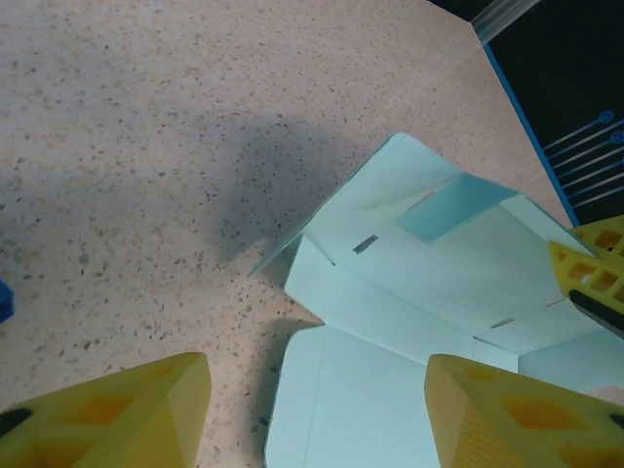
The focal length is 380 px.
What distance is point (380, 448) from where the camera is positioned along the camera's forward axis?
8.89 inches

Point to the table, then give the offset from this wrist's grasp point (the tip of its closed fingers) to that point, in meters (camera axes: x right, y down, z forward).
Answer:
[147,146], offset (-0.094, -0.083, 0.121)

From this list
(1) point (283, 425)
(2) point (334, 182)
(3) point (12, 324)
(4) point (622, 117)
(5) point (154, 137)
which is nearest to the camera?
(3) point (12, 324)

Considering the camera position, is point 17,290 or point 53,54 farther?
point 53,54

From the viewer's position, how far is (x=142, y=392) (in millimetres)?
70

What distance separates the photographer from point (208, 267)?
0.208m

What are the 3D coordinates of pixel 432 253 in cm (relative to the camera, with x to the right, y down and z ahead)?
(7.5, 1.3, 23.5)

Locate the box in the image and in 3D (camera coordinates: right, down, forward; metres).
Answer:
(409,293), at (0.071, 0.044, 0.274)

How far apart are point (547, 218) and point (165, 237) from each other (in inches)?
7.38

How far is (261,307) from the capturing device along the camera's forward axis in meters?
0.218

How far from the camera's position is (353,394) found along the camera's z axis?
0.229 meters

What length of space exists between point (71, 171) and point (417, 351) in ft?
0.795

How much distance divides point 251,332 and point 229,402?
0.119ft

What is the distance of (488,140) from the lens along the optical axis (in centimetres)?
50.8

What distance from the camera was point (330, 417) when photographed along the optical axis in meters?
0.214

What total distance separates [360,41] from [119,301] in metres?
0.360

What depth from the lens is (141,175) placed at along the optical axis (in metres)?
0.206

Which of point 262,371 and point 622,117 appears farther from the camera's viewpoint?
point 622,117

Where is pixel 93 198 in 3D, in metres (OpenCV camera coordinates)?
(-0.108, -0.017, 0.186)
